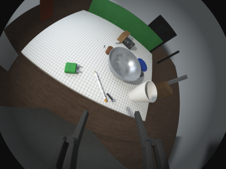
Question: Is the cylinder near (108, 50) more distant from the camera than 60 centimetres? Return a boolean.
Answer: false

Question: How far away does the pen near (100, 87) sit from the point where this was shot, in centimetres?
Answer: About 29 centimetres from the camera.

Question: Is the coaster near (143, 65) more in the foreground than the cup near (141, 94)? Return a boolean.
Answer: false

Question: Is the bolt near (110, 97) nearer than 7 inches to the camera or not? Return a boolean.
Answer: false

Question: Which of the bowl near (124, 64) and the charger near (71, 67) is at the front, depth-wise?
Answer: Should be the charger.

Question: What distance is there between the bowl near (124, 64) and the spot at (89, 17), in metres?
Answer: I get 0.47 metres.

